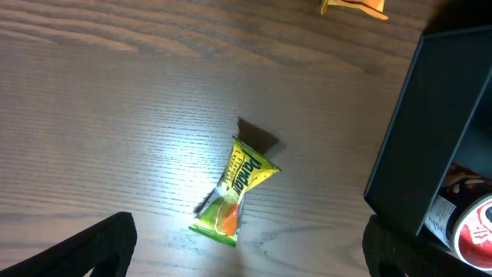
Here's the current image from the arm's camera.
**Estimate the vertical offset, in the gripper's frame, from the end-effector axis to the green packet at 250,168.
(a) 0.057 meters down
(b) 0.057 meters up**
a

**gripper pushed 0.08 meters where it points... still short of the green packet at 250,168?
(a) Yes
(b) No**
a

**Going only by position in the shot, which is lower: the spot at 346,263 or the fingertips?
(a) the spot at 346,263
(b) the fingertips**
a

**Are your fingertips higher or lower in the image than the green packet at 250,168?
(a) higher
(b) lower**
b

